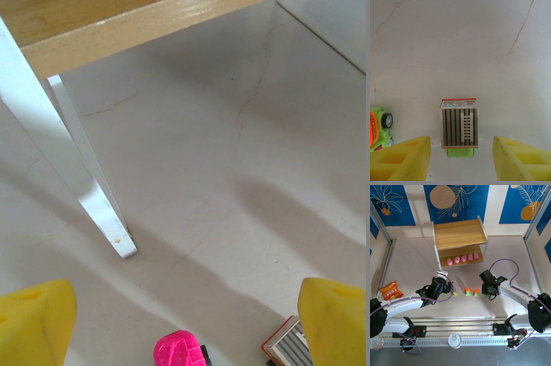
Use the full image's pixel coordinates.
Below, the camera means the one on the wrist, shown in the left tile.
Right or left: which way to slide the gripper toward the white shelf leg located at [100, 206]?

Left

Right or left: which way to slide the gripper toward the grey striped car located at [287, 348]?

Right

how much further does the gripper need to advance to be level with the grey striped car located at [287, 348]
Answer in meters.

0.030m

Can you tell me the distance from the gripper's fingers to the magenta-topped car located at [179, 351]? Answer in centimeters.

8.0cm

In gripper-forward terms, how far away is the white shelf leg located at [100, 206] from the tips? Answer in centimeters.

5.8cm

